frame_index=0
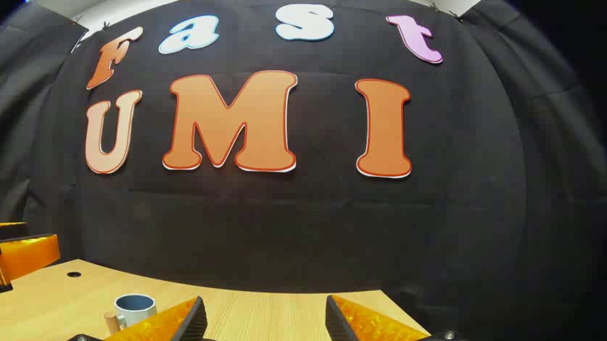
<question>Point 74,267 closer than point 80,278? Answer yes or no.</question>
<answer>No</answer>
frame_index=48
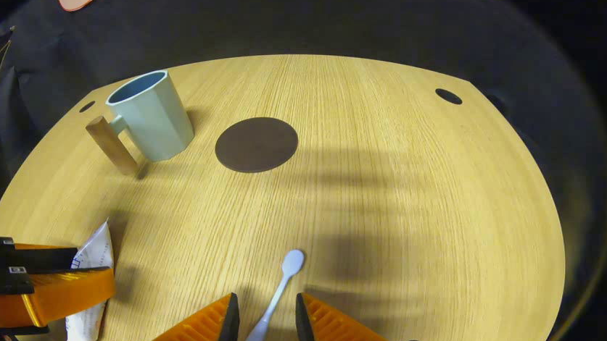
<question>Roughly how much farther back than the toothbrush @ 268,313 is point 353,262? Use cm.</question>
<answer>Approx. 3.2 cm</answer>
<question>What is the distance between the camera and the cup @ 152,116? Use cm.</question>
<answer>Approx. 20.2 cm</answer>
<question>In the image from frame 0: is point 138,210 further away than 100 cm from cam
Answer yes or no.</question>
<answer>No</answer>
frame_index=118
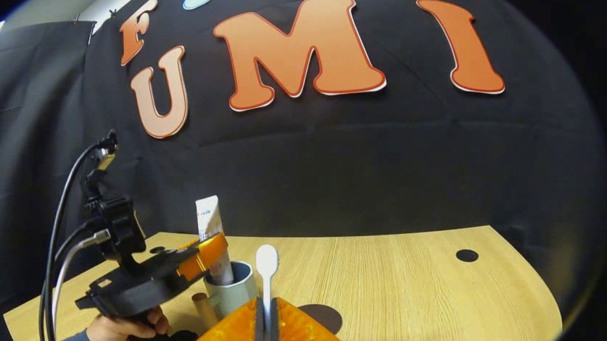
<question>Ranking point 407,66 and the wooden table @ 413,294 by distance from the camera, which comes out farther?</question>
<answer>Point 407,66</answer>
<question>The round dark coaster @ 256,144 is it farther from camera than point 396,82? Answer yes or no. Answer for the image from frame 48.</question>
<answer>No</answer>
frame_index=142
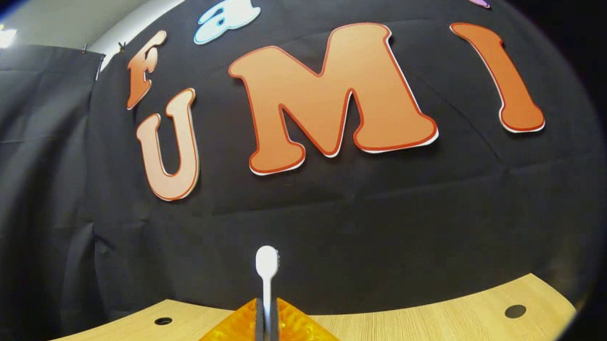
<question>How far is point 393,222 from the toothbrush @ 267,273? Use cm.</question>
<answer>Approx. 32.3 cm</answer>
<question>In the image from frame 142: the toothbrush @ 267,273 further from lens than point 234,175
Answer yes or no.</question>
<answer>No</answer>
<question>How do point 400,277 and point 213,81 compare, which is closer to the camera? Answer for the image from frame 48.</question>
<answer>Point 400,277</answer>
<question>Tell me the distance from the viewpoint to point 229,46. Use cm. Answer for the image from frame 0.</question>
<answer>Approx. 57.2 cm</answer>
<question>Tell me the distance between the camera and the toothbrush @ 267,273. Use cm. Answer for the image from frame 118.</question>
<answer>Approx. 14.1 cm</answer>
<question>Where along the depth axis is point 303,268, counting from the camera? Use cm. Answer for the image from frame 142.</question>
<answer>Approx. 46.2 cm</answer>
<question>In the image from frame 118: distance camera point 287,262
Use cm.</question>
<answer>Approx. 49.7 cm</answer>
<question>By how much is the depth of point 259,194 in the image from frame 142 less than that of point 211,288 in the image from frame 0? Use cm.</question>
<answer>8.8 cm</answer>
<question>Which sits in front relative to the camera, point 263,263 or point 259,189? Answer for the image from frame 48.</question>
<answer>Point 263,263</answer>
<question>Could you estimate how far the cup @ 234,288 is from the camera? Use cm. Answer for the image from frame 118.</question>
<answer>Approx. 26.5 cm</answer>
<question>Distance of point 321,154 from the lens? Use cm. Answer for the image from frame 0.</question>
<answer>Approx. 55.4 cm</answer>
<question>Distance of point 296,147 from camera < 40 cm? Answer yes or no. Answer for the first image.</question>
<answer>No</answer>
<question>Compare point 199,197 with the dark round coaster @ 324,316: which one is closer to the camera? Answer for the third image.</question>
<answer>The dark round coaster @ 324,316</answer>
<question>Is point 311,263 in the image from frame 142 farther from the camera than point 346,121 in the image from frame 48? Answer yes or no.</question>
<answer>Yes</answer>
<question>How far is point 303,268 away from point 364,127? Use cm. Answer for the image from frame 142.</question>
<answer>Approx. 35.1 cm</answer>
